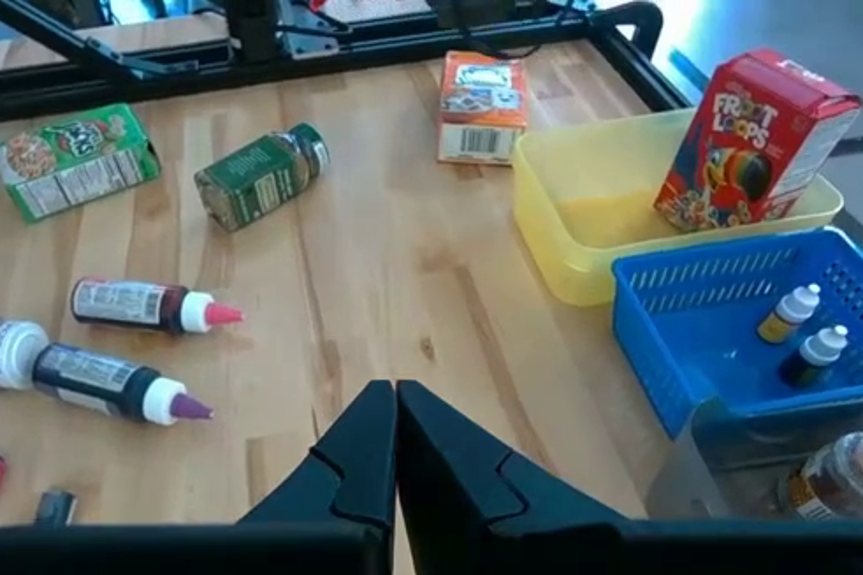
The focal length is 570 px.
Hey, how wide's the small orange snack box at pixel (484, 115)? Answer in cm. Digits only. 7.1
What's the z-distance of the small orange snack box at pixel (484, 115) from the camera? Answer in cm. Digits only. 48.2
